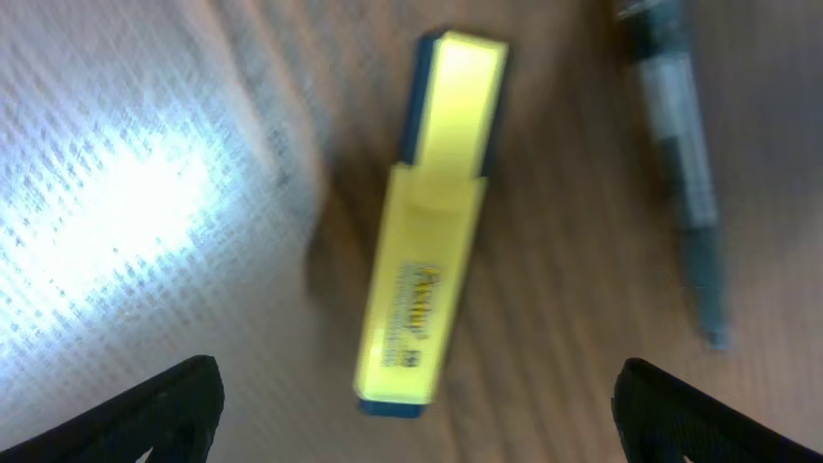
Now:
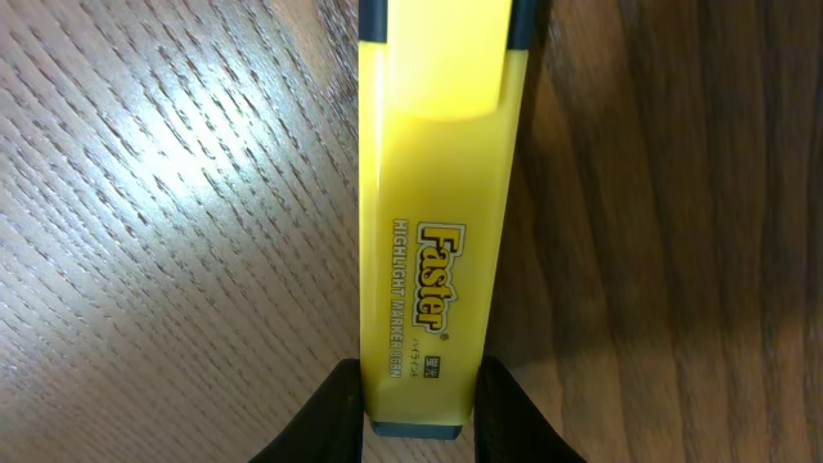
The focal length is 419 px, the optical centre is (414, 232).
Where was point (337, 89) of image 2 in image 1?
[278, 177]
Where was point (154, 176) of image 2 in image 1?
[153, 233]
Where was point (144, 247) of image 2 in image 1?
[138, 284]
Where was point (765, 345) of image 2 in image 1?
[570, 334]
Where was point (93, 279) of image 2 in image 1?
[95, 310]
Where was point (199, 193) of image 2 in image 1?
[184, 244]
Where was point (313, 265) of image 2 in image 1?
[261, 291]
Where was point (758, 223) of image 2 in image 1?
[543, 251]
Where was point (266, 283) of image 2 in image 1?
[228, 306]
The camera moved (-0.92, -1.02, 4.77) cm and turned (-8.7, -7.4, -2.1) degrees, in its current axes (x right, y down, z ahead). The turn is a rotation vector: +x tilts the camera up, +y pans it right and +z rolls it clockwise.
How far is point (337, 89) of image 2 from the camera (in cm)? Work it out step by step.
In image 1: (278, 177)
Lens distortion: small
With the camera's turn undone = (278, 177) rotated by (8.7, 7.4, 2.1) degrees = (336, 109)
Parallax in y = 109 - 89 = 20 px
Pixels from centre = 109 - 232 = -123 px
Depth = (focal length * move down - pixels from centre * move ahead) / parallax = (419 * (-1.02) - (-123) * 4.77) / 20 = (-427.38 - (-586.71)) / 20 = 159.33 / 20 = 8.0 cm
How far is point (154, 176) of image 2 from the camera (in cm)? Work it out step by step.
In image 1: (153, 233)
Lens distortion: small
With the camera's turn undone = (153, 233) rotated by (8.7, 7.4, 2.1) degrees = (222, 163)
Parallax in x = 222 - 154 = 68 px
Pixels from centre = 222 - 414 = -192 px
Depth = (focal length * move right - pixels from centre * move ahead) / parallax = (419 * (-0.92) - (-192) * 4.77) / 68 = (-385.48 - (-915.84)) / 68 = 530.36 / 68 = 7.8 cm
